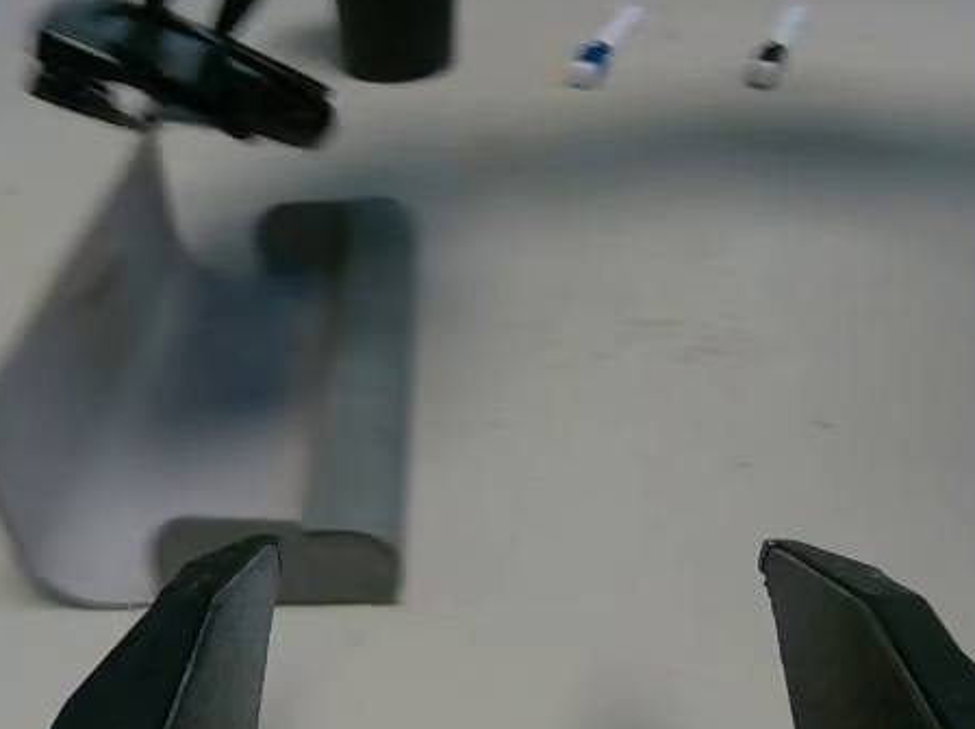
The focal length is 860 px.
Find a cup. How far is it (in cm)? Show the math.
Pixel: (391, 7)
Endpoints: (339, 18), (452, 18)
Size in the image = 452 - 339 = 113 px
Physical size ≈ 5.5 cm
Depth = focal length · physical size / size in the image = 860 · 5.5 / 113 = 41.9 cm
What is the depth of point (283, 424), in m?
0.238
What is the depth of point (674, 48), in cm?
44.6
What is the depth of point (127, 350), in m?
0.241
